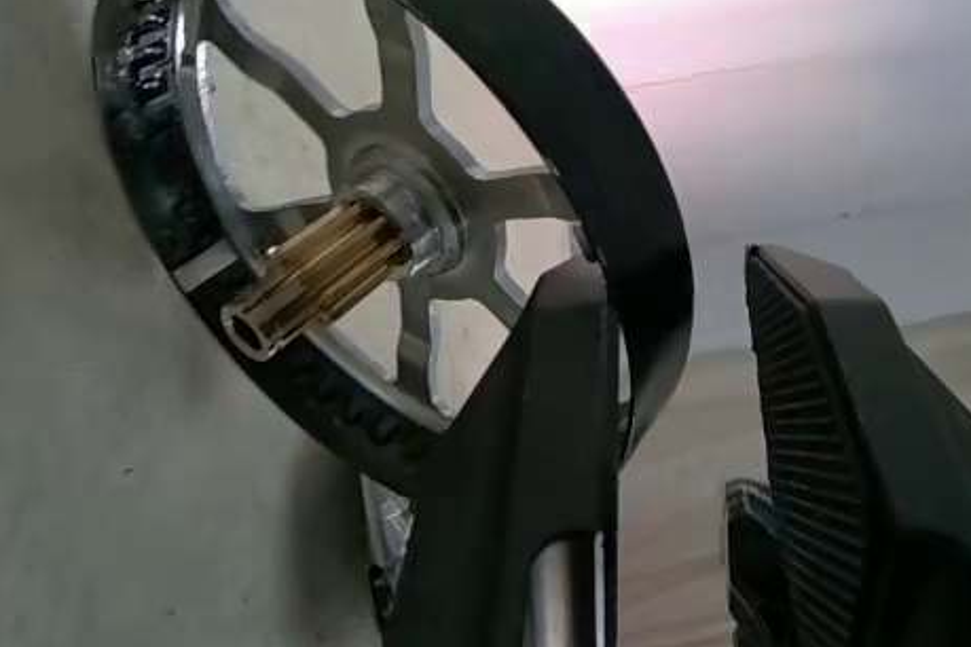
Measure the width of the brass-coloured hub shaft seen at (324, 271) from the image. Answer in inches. Maybe 0.5 in.
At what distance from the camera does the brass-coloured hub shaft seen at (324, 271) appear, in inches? Its depth is about 4.3 in.
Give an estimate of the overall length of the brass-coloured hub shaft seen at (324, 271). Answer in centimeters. 2.8 cm end to end.
